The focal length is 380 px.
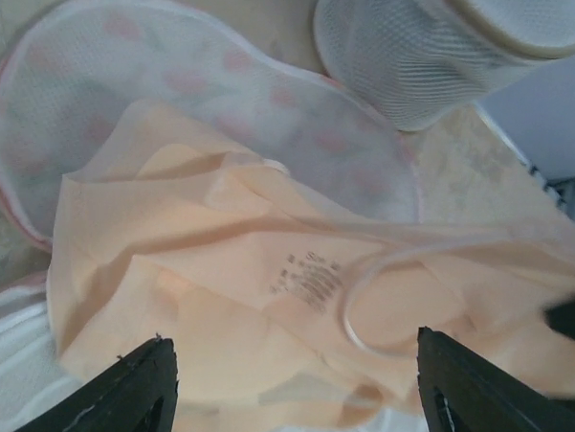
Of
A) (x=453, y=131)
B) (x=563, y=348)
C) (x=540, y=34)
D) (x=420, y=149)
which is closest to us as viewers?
(x=563, y=348)

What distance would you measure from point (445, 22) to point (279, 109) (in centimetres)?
13.0

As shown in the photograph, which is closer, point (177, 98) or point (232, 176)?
point (232, 176)

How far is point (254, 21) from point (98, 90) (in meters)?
0.14

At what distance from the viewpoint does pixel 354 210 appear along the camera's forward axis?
1.015ft

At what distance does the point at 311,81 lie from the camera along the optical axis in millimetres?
320

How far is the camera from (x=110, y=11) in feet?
0.84

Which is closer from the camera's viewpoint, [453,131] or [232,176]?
[232,176]

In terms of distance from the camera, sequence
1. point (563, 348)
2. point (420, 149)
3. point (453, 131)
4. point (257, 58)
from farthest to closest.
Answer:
point (453, 131)
point (420, 149)
point (257, 58)
point (563, 348)

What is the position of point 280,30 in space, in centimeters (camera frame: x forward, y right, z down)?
(31.9, -0.6, -15.8)

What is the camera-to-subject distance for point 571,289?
0.17 metres

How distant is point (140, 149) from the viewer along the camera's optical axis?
0.19 metres

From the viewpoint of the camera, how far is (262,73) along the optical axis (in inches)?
11.81

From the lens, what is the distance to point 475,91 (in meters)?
0.30

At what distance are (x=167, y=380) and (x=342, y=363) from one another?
0.469ft

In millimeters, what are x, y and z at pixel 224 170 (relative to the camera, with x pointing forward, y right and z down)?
(189, -32, -23)

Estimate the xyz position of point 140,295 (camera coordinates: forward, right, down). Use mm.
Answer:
(183, -72, 39)

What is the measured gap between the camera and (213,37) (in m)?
0.29

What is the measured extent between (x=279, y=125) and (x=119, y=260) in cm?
16.6

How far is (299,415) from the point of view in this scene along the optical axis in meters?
0.23

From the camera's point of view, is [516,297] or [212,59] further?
[212,59]

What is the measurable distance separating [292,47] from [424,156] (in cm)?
16.0

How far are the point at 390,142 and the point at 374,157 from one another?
28 millimetres
